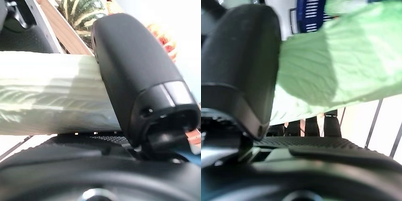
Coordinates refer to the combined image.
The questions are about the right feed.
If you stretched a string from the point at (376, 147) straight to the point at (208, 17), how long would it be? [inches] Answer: As the crow flies, the point at (376, 147) to the point at (208, 17) is 18.8 inches.
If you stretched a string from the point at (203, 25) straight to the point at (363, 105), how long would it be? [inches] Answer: As the crow flies, the point at (203, 25) to the point at (363, 105) is 17.4 inches.
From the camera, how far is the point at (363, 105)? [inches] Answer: The point at (363, 105) has a depth from the camera of 16.9 inches.
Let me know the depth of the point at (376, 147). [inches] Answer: The z-distance from the camera to the point at (376, 147) is 15.3 inches.
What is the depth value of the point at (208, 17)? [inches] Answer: Looking through the camera, the point at (208, 17) is about 5.7 inches away.
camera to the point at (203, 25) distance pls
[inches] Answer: The camera is separated from the point at (203, 25) by 5.8 inches.
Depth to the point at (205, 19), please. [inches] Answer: The estimated depth of the point at (205, 19) from the camera is 5.7 inches.
